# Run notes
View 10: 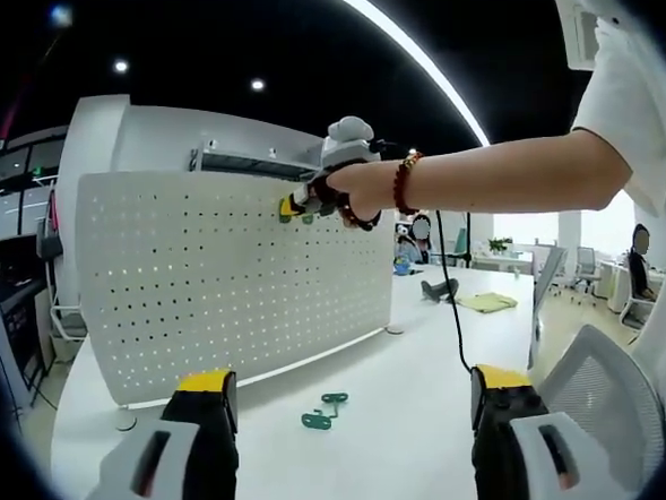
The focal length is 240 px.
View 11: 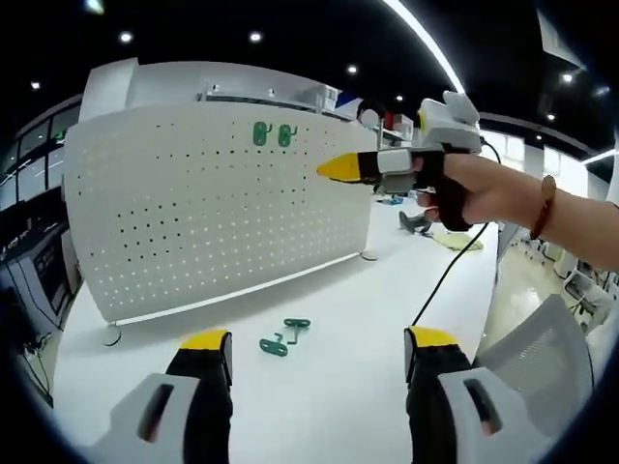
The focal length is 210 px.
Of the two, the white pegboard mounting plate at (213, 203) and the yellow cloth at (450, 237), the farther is the yellow cloth.
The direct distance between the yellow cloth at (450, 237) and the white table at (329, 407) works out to 88 cm.
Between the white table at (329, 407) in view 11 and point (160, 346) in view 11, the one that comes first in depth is the white table at (329, 407) in view 11.
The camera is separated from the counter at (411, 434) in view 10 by 25 cm.
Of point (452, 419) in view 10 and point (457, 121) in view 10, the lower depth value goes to point (452, 419) in view 10.
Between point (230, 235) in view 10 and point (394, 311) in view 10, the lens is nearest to point (230, 235) in view 10.
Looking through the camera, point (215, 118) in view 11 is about 26 cm away.
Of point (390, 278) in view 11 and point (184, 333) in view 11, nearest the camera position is point (184, 333) in view 11.
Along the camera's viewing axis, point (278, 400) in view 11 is 19 cm out.
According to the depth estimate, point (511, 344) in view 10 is 46 cm from the camera.
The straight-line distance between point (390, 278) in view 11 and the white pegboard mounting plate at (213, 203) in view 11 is 43 cm.
